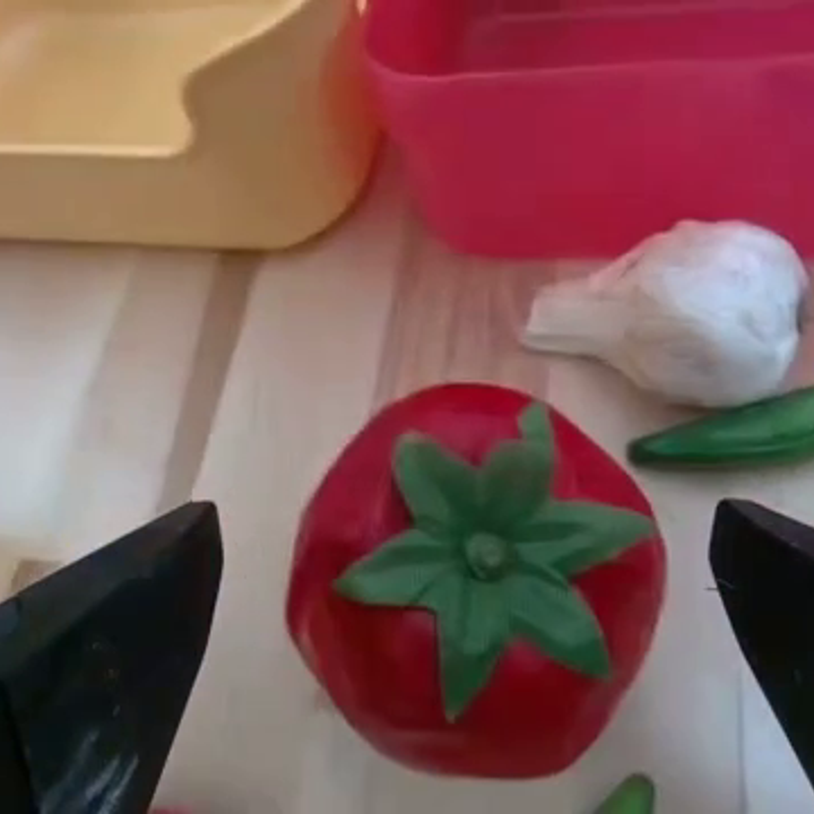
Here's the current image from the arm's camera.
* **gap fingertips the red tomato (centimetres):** 2.9
